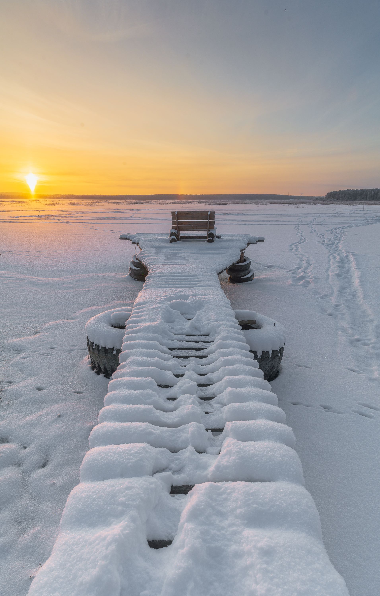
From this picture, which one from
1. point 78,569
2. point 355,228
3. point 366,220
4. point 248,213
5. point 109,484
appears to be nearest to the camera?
point 78,569

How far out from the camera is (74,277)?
7.98 meters

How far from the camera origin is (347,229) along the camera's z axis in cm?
1734

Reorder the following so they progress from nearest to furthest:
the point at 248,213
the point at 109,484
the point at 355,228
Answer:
the point at 109,484 < the point at 355,228 < the point at 248,213

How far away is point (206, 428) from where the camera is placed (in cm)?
196

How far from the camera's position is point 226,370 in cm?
246

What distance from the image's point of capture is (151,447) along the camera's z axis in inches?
65.2

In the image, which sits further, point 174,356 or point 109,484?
point 174,356

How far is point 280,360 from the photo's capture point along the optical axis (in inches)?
138

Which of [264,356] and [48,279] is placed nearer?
[264,356]

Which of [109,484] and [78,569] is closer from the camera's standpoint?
[78,569]

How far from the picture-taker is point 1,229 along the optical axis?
658 inches

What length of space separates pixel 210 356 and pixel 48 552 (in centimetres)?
184

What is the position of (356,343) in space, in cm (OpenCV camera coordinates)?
(270, 74, 454)

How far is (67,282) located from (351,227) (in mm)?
17713

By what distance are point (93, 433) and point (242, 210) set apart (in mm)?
35392

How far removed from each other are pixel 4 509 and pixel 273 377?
2956 mm

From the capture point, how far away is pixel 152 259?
6.25 m

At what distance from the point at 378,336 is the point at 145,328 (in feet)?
13.2

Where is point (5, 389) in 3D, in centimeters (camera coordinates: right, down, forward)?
(-218, 108, 330)

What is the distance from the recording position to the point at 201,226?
8.75 metres

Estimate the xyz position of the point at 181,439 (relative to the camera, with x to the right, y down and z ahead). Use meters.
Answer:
(-0.06, 0.92, 1.82)

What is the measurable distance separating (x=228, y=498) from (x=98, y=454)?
74 centimetres
